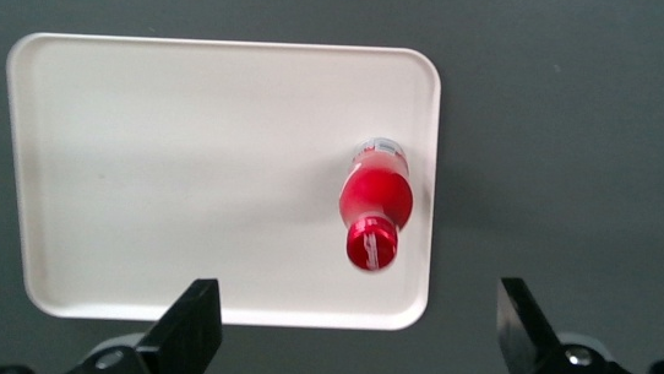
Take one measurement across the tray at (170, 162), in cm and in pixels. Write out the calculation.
Real span: about 38.6 cm
Opposite edges: (17, 174), (434, 190)
Span in pixels = sqrt((434 - 17)^2 + (190 - 174)^2) = 417 px
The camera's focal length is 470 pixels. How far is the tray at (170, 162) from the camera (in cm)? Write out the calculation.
Depth = focal length * real span / span in pixels = 470 * 38.6 / 417 = 43.5 cm
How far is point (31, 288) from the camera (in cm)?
44.7
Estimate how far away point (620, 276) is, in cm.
46.0
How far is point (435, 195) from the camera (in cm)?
44.3
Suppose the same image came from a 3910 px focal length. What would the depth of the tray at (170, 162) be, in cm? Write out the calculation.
Depth = focal length * real span / span in pixels = 3910 * 38.6 / 417 = 361.9 cm
